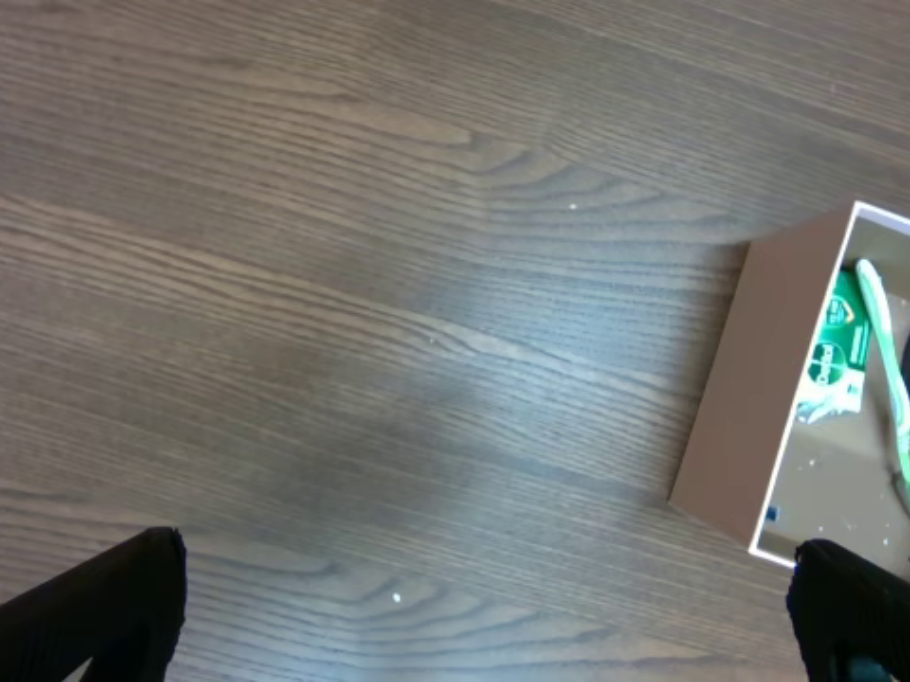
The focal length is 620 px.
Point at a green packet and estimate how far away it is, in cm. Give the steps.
Pixel: (835, 377)
Edge pixels: (827, 416), (845, 271)
Apparent size = √((845 - 827)² + (416 - 271)²) = 146 px
Real size ≈ 9.2 cm
Depth = focal length · real size / apparent size = 620 · 9.2 / 146 = 39.1 cm
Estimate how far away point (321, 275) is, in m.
0.383
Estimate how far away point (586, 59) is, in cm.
40.5
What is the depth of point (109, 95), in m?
0.374
